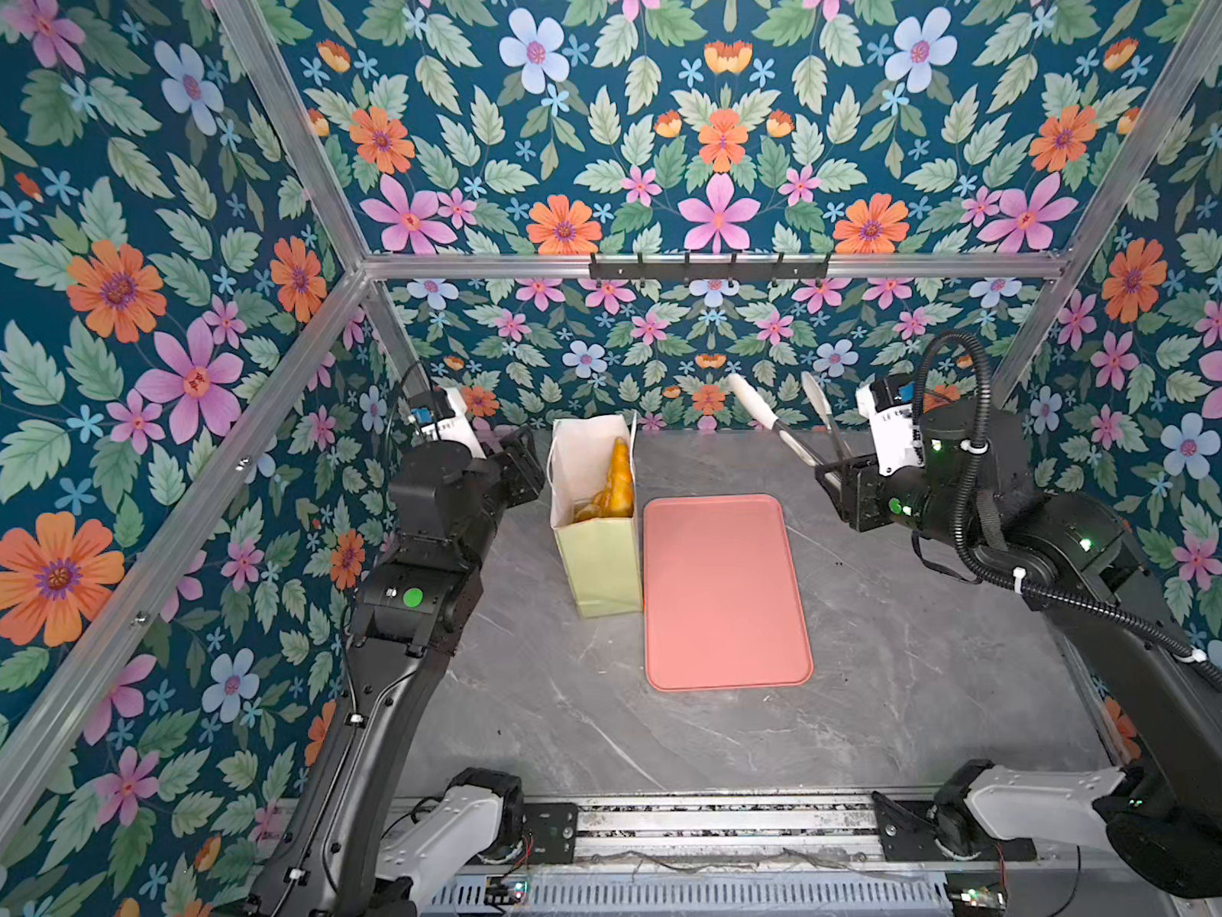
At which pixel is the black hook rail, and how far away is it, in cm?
(639, 271), 93.7 cm
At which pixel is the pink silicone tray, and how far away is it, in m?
(724, 603), 0.972 m
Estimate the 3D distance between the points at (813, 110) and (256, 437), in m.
0.862
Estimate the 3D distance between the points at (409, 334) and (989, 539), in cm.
104.9
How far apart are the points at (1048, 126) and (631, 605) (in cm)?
94.3
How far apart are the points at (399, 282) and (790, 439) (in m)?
0.774
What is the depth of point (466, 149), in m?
0.819
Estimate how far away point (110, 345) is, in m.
0.561
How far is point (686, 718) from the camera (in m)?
0.860
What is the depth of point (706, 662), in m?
0.907
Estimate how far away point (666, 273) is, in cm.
94.1
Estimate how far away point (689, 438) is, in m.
1.230
